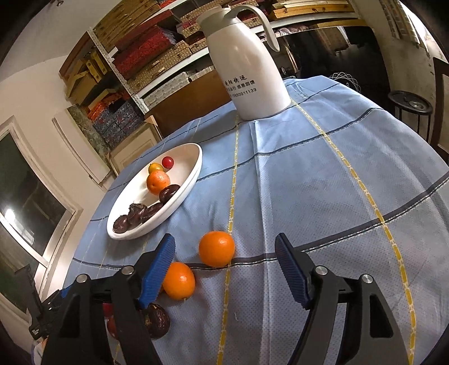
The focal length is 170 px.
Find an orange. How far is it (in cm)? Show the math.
Pixel: (217, 248)
Edges: (198, 249), (235, 249)
Apparent size = 235 − 198 = 37 px
True size ≈ 3.6 cm
Distance = focal length × true size ÷ apparent size = 170 × 3.6 ÷ 37 = 16.5 cm
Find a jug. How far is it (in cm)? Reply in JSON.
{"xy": [250, 70], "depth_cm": 29.6}
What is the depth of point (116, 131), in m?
1.32
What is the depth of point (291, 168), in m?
0.22
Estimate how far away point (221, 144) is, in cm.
37.4
